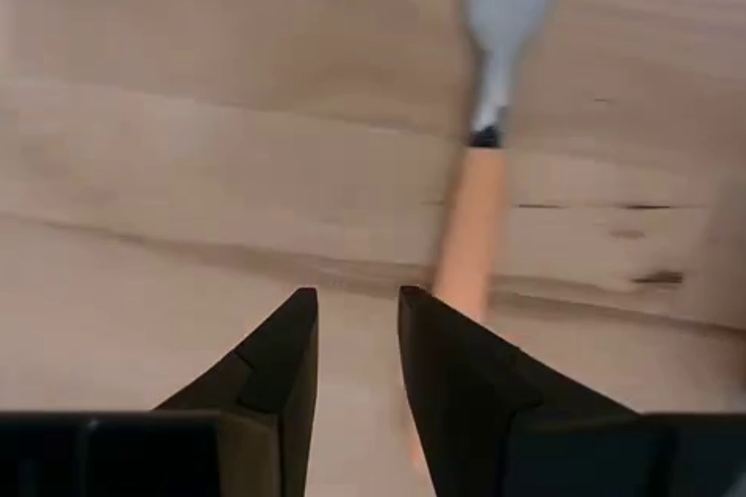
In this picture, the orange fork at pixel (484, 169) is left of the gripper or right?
Right.

